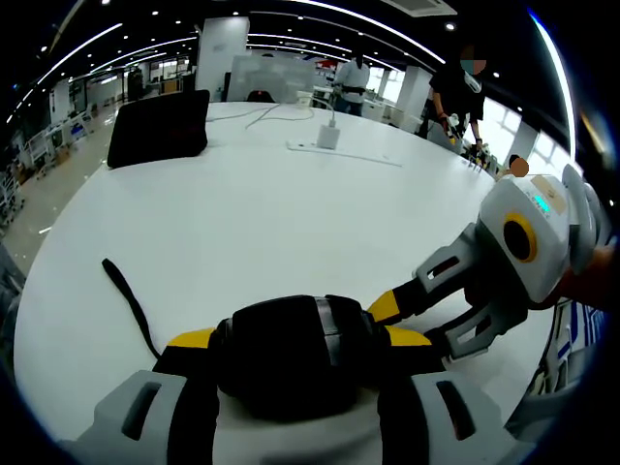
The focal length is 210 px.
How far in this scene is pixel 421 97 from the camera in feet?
13.527

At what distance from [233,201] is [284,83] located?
946 mm

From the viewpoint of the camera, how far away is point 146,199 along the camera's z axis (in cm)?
23.2

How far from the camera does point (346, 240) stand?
241 millimetres

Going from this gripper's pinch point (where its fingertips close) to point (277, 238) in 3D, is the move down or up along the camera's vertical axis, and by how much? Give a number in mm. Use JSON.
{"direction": "up", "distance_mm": 57}

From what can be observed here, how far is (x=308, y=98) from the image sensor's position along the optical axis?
2.381 ft

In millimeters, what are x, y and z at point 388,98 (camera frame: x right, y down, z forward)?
(2534, -4170, 4739)

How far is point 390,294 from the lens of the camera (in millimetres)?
139

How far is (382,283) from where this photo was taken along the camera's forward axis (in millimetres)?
205

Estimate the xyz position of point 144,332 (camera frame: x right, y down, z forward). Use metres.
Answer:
(-0.130, 0.078, 0.115)

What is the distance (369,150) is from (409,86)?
6239 mm

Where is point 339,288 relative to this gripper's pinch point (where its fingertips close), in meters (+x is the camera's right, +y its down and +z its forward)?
(0.030, -0.009, 0.078)

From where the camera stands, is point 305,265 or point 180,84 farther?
point 180,84

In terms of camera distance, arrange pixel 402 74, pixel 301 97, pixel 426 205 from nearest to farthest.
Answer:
pixel 426 205
pixel 301 97
pixel 402 74

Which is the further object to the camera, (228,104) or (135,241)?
(228,104)

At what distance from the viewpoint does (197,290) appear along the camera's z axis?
16.4 centimetres

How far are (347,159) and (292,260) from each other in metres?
0.316

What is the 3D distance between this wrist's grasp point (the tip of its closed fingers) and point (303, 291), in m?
0.070

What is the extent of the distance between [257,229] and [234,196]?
71 mm

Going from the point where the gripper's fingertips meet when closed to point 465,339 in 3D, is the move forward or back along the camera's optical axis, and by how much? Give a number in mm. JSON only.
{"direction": "back", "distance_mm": 24}

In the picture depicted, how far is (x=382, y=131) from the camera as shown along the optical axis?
793 mm

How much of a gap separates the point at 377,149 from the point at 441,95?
114.9cm

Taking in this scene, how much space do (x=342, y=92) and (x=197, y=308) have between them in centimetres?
304.4

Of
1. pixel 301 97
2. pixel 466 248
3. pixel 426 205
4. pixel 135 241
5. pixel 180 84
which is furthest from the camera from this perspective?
pixel 180 84

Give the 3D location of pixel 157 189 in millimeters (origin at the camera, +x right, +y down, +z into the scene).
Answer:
(-227, -73, 250)

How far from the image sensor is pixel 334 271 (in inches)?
8.12

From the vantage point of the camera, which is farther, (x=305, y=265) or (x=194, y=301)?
(x=305, y=265)
